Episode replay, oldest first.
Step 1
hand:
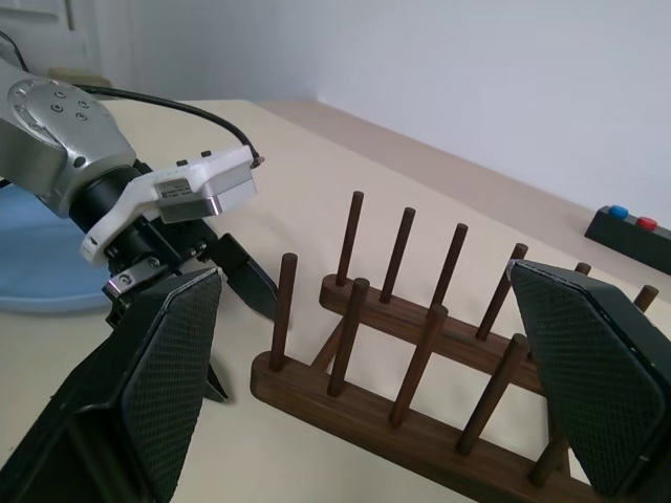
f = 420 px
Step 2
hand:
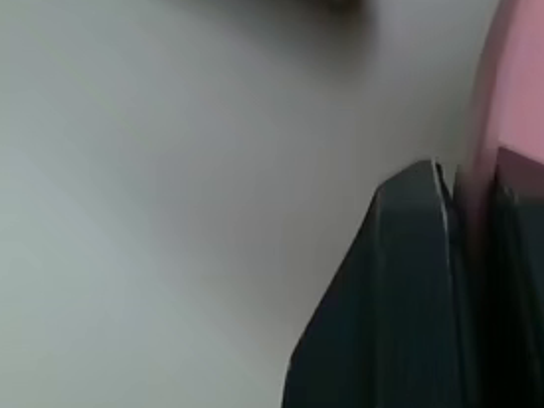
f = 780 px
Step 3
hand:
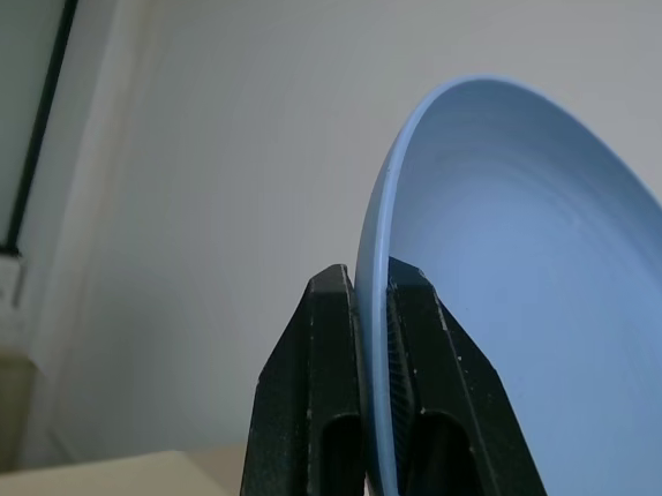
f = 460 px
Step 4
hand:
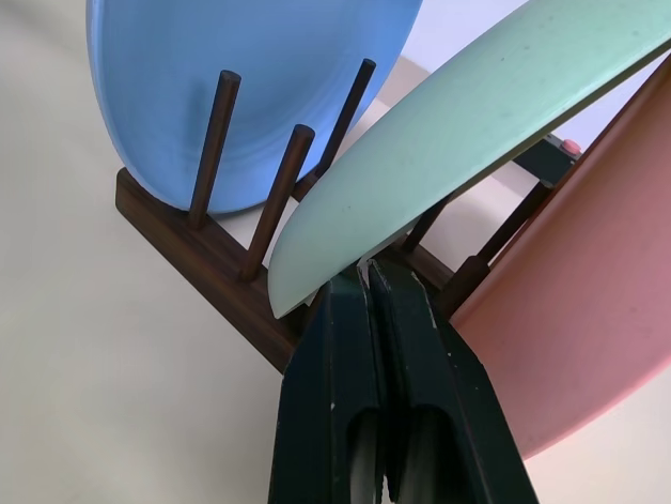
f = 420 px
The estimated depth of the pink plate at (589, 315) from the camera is nine centimetres.
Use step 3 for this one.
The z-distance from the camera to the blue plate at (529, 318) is fifteen centimetres.
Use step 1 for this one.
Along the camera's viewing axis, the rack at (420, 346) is nineteen centimetres out.
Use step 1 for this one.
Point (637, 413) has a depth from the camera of six centimetres.
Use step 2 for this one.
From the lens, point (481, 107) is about nine centimetres away.
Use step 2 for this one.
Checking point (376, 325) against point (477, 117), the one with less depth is point (376, 325).
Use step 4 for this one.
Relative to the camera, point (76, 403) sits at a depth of fourteen centimetres.
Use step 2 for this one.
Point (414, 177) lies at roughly eight centimetres from the camera.
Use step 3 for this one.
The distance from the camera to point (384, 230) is eight centimetres.
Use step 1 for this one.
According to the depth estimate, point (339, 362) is twenty-two centimetres from the camera.
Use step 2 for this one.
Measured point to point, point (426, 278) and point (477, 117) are three centimetres apart.
